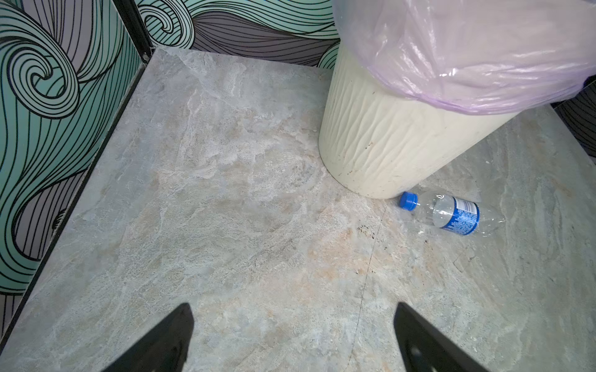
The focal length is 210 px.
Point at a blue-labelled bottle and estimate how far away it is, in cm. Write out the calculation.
Pixel: (460, 216)
Opposite edges: (447, 229), (456, 197)
Span in pixels = sqrt((456 - 447)^2 + (229 - 197)^2) = 33 px
Real span: about 5.3 cm
Depth = focal length * real span / span in pixels = 210 * 5.3 / 33 = 33.7 cm
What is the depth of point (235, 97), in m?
0.470
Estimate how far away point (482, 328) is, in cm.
32.1
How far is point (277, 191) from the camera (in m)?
0.380
